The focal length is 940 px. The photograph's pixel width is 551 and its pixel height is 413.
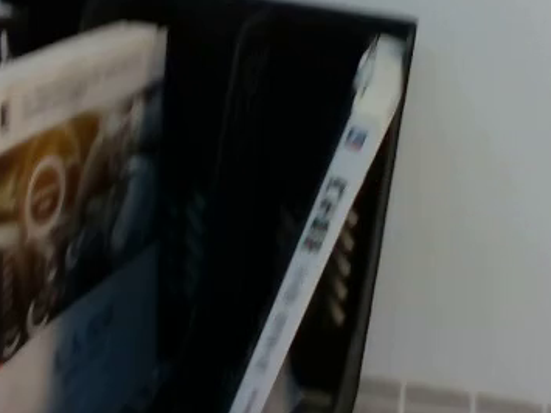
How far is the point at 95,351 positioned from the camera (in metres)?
0.524

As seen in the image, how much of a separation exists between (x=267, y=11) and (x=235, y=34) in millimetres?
26

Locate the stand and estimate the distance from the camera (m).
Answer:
(219, 36), 0.532 m

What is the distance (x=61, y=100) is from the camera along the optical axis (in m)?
0.429

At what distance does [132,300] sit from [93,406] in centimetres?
6.5

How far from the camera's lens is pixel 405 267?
0.606 metres

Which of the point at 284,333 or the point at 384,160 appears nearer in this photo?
the point at 284,333

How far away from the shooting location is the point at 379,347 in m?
0.634

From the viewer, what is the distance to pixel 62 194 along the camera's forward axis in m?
0.449

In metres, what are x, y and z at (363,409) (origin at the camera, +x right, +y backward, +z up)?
(0.058, -0.610, -0.132)

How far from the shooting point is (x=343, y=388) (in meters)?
0.468

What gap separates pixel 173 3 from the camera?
529mm

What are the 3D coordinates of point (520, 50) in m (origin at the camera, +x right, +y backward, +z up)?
(0.141, -0.538, 0.090)

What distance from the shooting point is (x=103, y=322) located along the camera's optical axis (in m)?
0.525

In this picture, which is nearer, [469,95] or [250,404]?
[250,404]

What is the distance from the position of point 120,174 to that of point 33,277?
9.1 centimetres

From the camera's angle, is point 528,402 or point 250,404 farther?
point 528,402

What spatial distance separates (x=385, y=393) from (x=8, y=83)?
351mm
